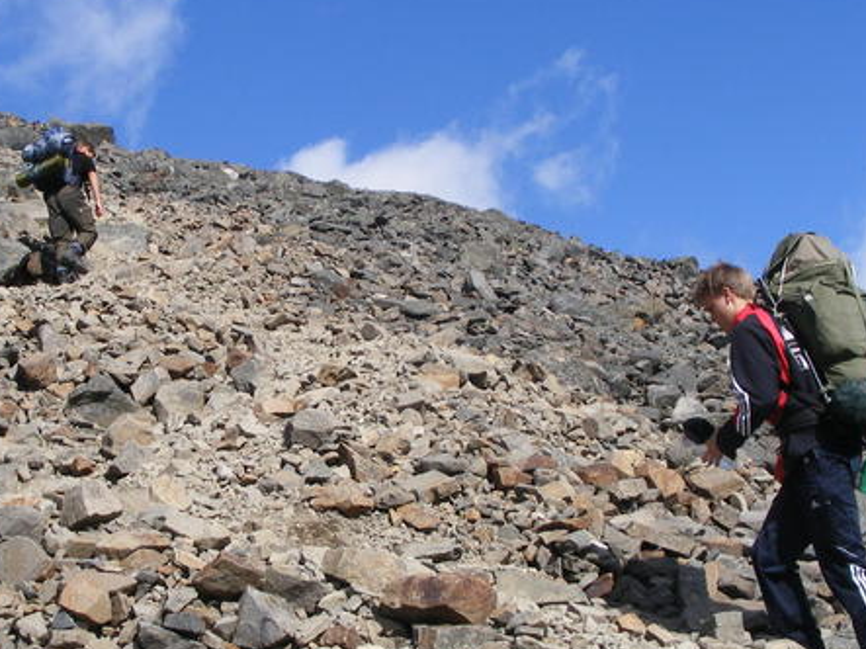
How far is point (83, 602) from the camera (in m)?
6.457
